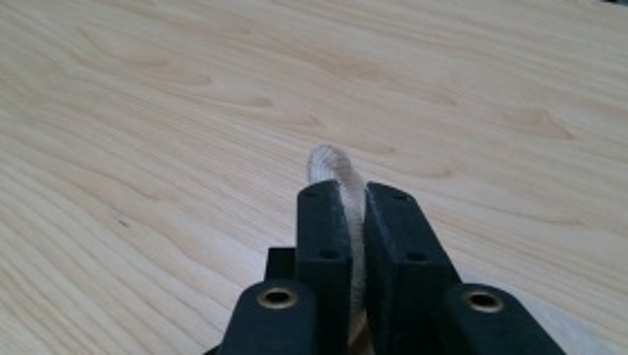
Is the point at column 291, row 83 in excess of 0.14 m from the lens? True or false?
true

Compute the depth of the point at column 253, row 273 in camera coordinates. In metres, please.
0.215 m

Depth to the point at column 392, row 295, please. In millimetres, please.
76 mm

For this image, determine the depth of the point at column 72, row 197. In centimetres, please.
25.3 cm

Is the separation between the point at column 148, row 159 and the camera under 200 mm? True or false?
false

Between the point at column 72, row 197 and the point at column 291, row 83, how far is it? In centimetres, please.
14.7 cm

